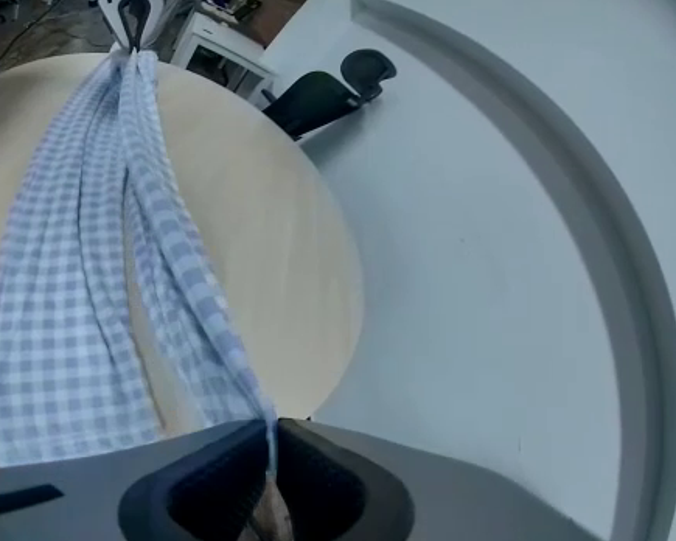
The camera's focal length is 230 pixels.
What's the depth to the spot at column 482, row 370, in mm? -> 711 mm
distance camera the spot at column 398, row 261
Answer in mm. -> 943 mm
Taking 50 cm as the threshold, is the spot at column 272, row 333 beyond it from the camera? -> No
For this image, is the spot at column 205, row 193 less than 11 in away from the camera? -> No
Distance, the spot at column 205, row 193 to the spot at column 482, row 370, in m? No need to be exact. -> 0.91 m
